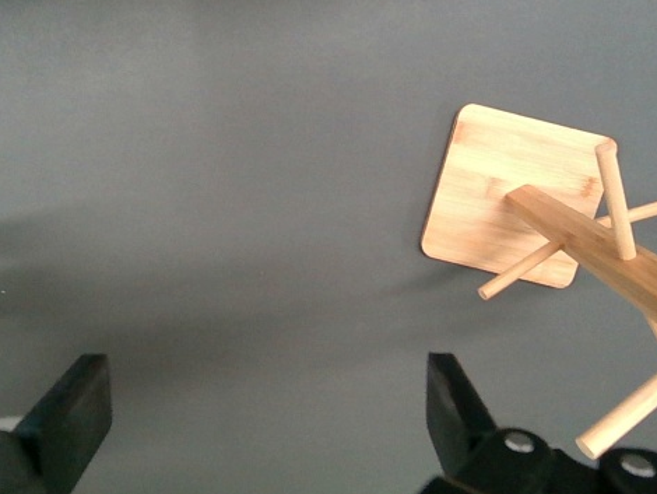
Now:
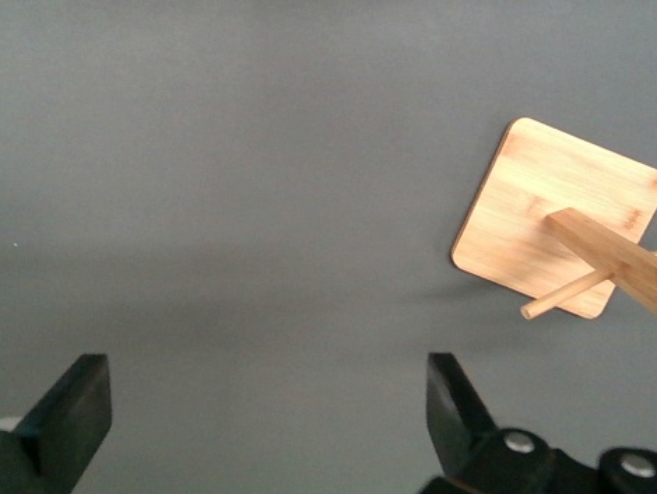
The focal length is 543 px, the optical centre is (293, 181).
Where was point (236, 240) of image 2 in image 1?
[213, 258]
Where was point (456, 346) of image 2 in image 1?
[438, 333]
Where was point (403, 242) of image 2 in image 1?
[372, 239]
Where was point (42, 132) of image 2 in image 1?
[12, 180]
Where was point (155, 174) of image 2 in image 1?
[126, 205]
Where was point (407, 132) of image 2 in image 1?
[360, 133]
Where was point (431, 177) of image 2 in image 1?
[390, 172]
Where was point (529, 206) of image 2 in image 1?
[487, 188]
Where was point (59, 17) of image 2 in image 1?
[13, 68]
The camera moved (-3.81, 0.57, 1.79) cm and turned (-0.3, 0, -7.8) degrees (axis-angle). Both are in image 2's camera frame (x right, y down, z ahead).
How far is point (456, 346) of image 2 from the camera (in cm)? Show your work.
In image 1: (438, 333)
Lens distortion: small
With the camera's turn undone = (438, 333) rotated by (0.3, 0, 7.8) degrees = (416, 348)
Shift in x = 416 - 456 = -40 px
Pixels from centre = 416 - 293 = 123 px
Depth = (focal length × move right - pixels from centre × move ahead) / shift = (543 × (-3.81) - 123 × 1.79) / (-40) = (-2068.83 - 220.17) / (-40) = -2289 / (-40) = 57.2 cm
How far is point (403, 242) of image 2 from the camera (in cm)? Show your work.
In image 1: (372, 239)
Lens distortion: small
With the camera's turn undone = (372, 239) rotated by (0.3, 0, 7.8) degrees = (364, 246)
Shift in x = 364 - 403 = -39 px
Pixels from centre = 364 - 293 = 71 px
Depth = (focal length × move right - pixels from centre × move ahead) / shift = (543 × (-3.81) - 71 × 1.79) / (-39) = (-2068.83 - 127.09) / (-39) = -2195.92 / (-39) = 56.3 cm
